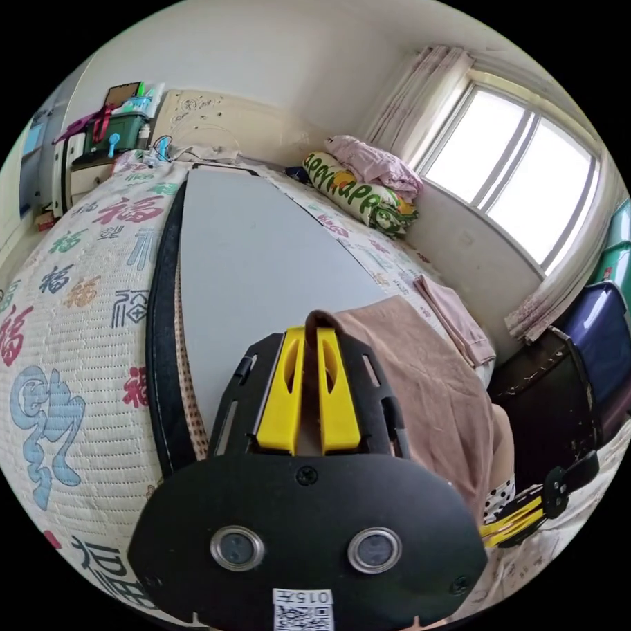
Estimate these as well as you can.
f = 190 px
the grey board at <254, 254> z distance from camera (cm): 42.1
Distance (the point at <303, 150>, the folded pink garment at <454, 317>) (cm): 232.8
